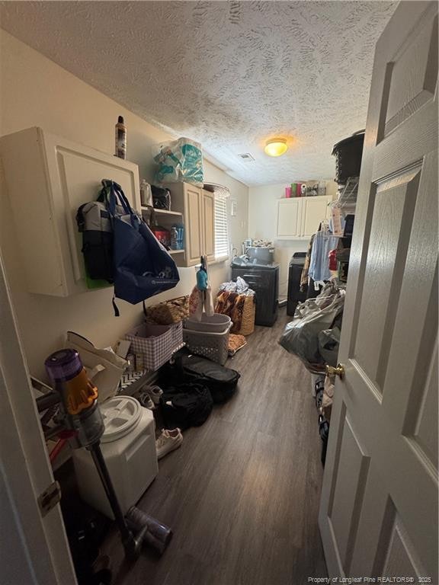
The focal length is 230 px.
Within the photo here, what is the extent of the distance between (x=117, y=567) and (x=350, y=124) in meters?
3.33

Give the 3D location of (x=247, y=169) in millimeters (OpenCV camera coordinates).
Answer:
(407, -1801, 3428)

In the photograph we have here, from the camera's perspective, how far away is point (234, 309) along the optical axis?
11.4 ft

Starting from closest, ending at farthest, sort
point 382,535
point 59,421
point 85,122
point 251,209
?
point 382,535 → point 59,421 → point 85,122 → point 251,209

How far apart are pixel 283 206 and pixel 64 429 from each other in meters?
4.40

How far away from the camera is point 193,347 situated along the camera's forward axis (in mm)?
2686

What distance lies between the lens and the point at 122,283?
128 cm

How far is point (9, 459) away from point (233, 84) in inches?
78.4

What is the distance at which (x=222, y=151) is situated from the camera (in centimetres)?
270

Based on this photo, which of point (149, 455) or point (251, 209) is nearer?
point (149, 455)

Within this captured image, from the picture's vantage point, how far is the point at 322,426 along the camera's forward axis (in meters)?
1.61

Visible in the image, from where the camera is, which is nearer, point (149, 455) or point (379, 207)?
point (379, 207)

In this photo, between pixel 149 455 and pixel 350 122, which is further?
pixel 350 122

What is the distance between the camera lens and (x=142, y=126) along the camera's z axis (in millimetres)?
1967

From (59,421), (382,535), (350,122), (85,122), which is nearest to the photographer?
(382,535)

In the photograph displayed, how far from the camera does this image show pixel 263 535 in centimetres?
120

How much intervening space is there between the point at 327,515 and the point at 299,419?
0.89 metres

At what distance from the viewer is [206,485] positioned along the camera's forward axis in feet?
4.69

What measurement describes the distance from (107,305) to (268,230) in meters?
3.73

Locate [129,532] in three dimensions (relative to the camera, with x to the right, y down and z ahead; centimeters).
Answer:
(-42, 112, 109)

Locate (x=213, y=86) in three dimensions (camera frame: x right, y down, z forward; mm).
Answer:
(-37, -1317, 1496)

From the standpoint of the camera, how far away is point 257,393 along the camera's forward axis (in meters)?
2.27

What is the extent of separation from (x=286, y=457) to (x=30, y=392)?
1.69 m
